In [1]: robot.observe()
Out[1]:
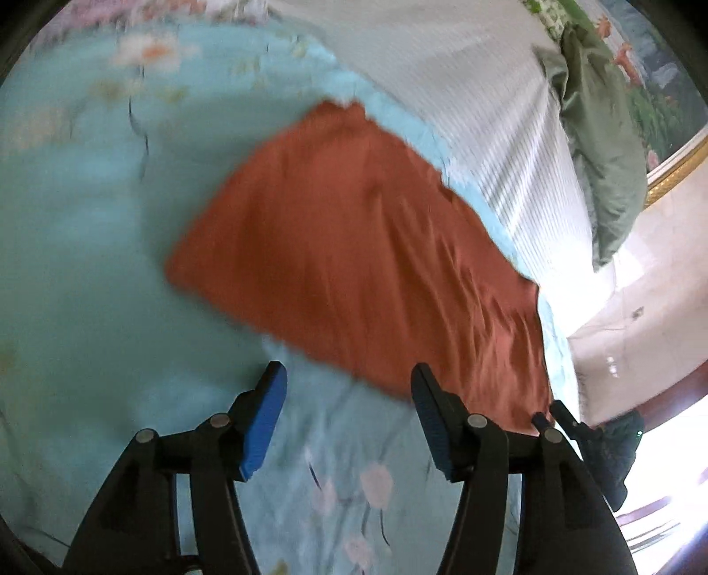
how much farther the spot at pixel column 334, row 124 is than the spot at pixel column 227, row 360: 4.4 inches.
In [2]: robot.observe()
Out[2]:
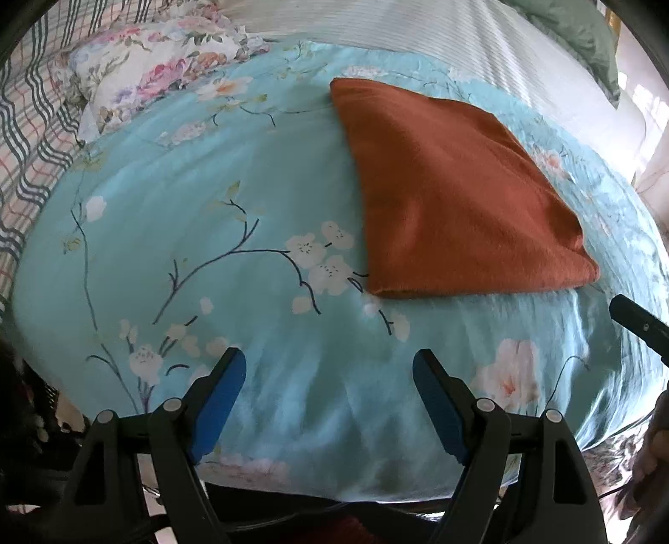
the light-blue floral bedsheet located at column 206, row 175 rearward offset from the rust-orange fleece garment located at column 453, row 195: 1.6 inches.
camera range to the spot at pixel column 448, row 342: 5.5 inches.
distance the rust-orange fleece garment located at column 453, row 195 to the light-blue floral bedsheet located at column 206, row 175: 7.9 inches.
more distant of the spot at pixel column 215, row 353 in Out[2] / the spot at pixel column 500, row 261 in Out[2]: The spot at pixel column 500, row 261 in Out[2].
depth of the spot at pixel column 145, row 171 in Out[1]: 4.1 inches.
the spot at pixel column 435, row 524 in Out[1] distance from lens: 5.3 inches.
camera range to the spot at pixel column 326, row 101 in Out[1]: 9.1 inches.
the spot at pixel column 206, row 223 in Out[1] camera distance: 4.4 inches.
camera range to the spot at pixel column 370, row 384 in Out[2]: 4.9 inches.
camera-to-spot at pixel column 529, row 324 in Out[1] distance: 15.3 inches.
